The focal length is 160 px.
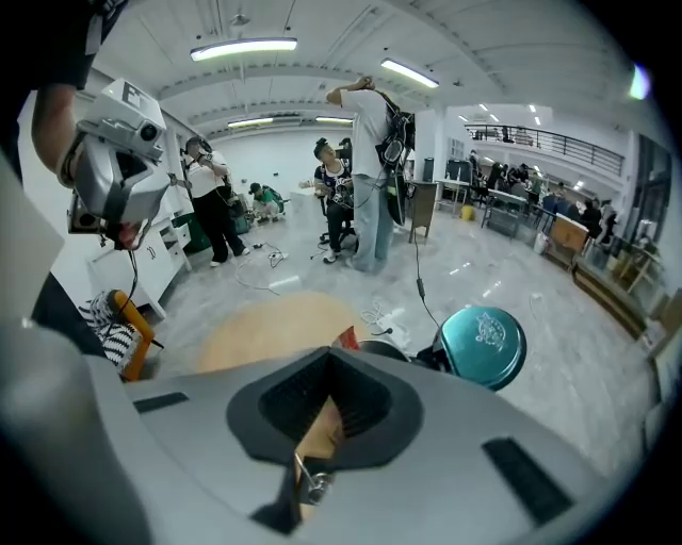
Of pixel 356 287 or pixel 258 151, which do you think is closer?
pixel 356 287

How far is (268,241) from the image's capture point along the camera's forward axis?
2.416m

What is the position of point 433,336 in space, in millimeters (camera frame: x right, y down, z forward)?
(632, 406, 885)

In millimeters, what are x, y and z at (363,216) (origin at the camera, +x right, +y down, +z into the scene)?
(253, -465, 1275)

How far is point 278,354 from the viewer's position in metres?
0.397

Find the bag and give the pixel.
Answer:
(346, 340)

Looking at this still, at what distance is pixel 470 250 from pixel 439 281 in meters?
1.059

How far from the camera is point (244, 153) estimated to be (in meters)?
3.758

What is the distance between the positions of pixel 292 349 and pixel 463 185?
14.856 feet

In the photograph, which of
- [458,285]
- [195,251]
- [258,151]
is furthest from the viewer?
[258,151]

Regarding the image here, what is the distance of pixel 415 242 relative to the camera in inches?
79.44

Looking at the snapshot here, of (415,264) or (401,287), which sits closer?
(401,287)

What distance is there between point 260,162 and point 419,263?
506.1cm

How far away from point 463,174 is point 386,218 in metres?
3.503

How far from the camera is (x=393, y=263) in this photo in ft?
5.371

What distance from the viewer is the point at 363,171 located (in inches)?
43.20

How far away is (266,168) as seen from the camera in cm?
416.5

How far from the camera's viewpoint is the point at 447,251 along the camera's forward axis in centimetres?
179.4
